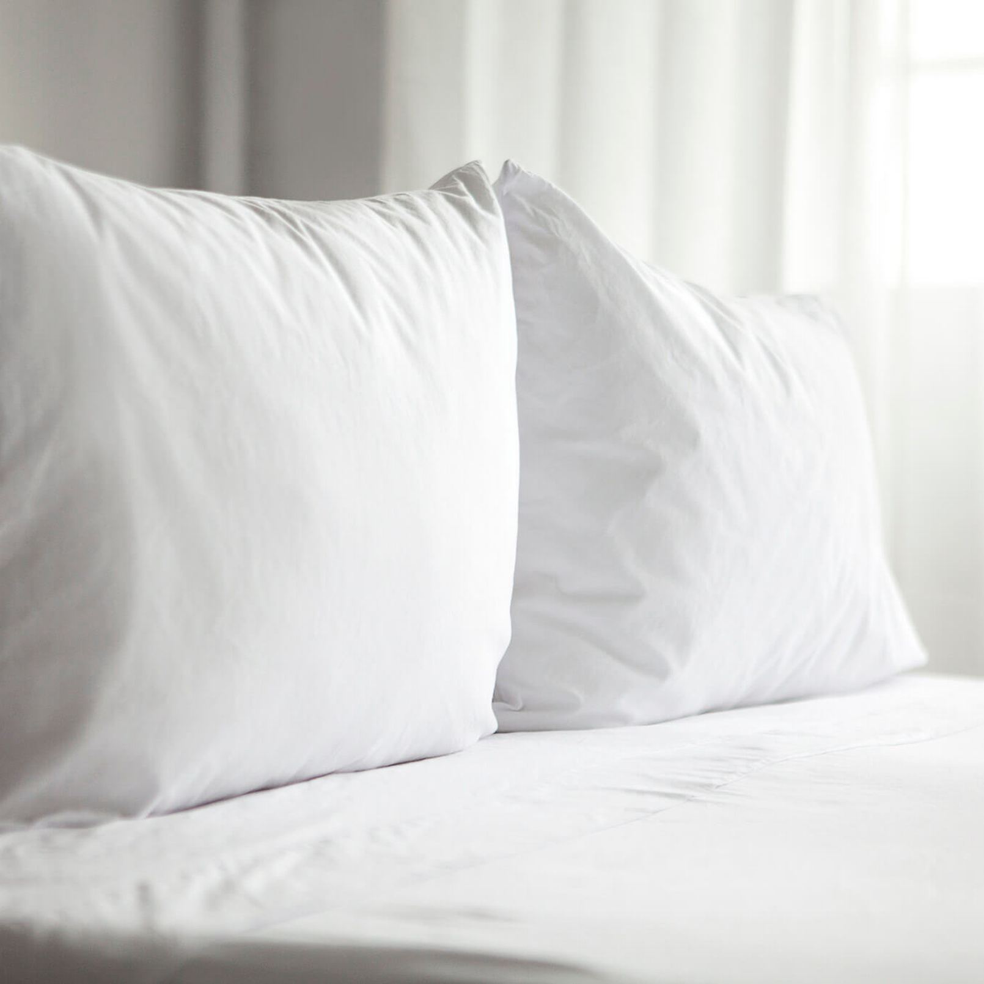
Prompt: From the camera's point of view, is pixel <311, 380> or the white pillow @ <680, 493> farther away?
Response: the white pillow @ <680, 493>

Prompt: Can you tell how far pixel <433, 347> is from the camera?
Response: about 1.38 m

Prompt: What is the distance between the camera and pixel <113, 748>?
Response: about 1.17 m

